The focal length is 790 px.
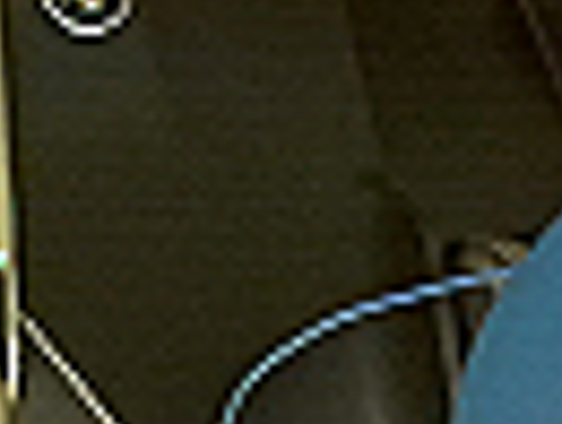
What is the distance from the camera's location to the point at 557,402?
10.8 cm

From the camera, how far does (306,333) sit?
1.414ft

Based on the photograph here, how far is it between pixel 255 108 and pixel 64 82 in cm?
11.2

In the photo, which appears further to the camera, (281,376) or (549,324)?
(281,376)

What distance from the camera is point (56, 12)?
0.46m

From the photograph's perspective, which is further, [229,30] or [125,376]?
[229,30]

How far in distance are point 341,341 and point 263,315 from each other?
0.04m

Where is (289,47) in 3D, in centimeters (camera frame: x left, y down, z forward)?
(-0.6, -10.5, 49.8)

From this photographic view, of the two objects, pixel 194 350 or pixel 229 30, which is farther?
pixel 229 30

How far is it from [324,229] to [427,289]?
0.07 meters

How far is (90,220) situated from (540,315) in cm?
34.1

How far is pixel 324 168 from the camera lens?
47.1cm

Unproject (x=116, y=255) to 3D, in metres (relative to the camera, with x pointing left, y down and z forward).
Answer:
(0.089, 0.023, 0.430)

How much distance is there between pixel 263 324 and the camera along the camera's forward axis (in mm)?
431

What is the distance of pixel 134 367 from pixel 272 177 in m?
0.13

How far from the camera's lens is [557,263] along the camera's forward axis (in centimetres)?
13.1

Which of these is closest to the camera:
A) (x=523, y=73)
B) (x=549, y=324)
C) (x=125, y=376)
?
(x=549, y=324)

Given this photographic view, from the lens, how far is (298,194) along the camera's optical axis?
462 mm

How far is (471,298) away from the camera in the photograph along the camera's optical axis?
41.4cm

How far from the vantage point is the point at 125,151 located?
452 mm

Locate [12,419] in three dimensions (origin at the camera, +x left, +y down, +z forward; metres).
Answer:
(0.149, 0.115, 0.446)

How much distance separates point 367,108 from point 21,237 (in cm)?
21.9

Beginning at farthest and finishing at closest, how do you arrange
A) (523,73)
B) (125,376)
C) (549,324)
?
(523,73) > (125,376) > (549,324)
